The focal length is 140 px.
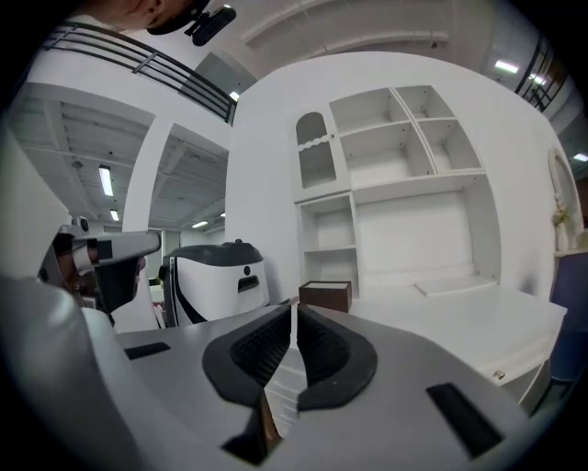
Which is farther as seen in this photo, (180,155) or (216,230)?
(216,230)

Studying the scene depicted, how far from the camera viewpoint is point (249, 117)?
1387 millimetres

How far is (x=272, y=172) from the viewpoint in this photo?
1.10 meters

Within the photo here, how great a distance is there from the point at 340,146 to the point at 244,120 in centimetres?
160.8

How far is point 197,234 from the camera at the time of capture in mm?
5843

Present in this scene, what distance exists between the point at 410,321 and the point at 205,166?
2962mm

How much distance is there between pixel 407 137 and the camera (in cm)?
53.4

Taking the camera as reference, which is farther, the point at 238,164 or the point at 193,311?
the point at 238,164

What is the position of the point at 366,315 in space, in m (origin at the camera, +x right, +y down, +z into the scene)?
(0.244, 0.275, 0.406)

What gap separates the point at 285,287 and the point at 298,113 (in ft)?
3.98

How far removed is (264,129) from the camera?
120.6 cm

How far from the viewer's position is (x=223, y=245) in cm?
68.1

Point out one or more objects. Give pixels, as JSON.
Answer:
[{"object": "drawer fronts", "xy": [287, 387]}]

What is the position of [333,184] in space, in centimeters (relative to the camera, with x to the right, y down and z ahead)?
(18.0, -23.7, 60.6)

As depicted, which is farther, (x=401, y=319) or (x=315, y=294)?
(x=315, y=294)

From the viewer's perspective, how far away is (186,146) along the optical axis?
1.28m

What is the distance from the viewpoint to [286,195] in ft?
3.33

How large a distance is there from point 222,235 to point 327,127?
576.0cm
